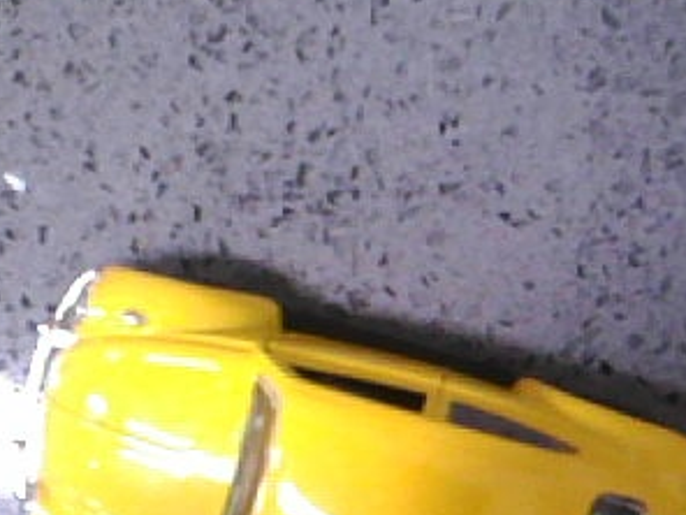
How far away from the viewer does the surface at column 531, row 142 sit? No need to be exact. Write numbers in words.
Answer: one hundred eighty-nine millimetres
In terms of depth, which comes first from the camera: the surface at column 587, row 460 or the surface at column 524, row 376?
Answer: the surface at column 587, row 460
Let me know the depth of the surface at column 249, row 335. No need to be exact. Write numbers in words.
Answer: one hundred seventy-three millimetres
